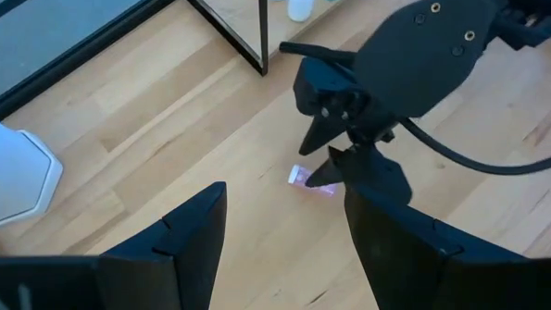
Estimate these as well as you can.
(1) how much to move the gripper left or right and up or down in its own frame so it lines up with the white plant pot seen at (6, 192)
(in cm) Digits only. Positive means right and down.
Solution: [-29.2, 10.8]
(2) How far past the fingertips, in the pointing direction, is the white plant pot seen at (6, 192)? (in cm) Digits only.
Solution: 19.6
